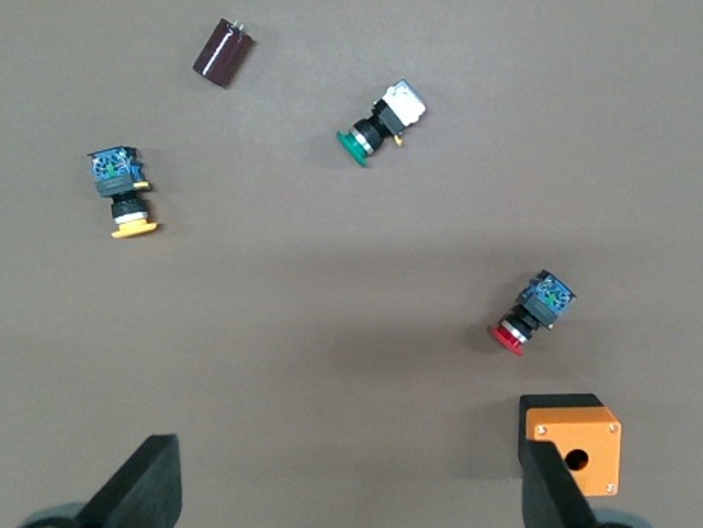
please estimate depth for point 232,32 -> 0.50 metres
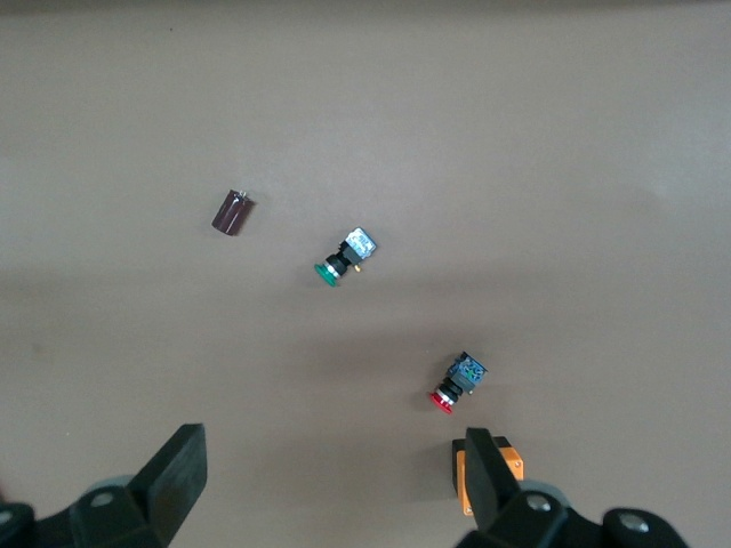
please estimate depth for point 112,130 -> 0.55 metres
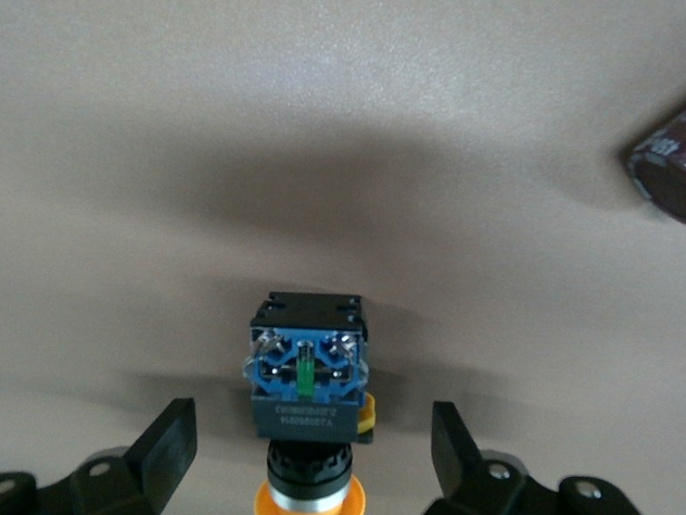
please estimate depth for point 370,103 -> 0.13 metres
